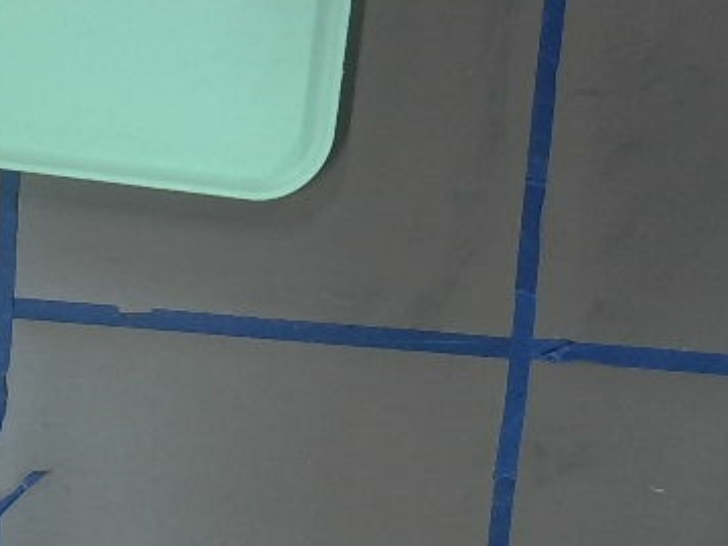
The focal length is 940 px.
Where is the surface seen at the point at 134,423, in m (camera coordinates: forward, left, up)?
(0.429, 0.107, -0.070)

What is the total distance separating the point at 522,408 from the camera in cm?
44.2

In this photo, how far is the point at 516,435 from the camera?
44.2 centimetres

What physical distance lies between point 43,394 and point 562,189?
0.257 metres

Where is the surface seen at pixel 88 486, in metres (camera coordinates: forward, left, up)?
(0.427, 0.129, -0.100)

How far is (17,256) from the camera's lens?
42.5 cm

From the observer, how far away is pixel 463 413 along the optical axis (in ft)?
1.444

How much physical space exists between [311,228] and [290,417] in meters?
0.088

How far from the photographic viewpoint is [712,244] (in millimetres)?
449

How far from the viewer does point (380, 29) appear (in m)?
0.437

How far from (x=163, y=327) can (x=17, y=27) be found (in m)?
0.150

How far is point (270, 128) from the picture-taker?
431mm

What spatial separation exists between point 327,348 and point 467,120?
0.121 meters

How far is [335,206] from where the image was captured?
43.6cm

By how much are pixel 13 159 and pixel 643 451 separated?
320mm

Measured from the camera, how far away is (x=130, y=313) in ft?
1.408

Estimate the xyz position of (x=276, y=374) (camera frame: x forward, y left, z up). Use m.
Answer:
(0.434, 0.040, -0.047)

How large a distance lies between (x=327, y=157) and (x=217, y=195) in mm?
53
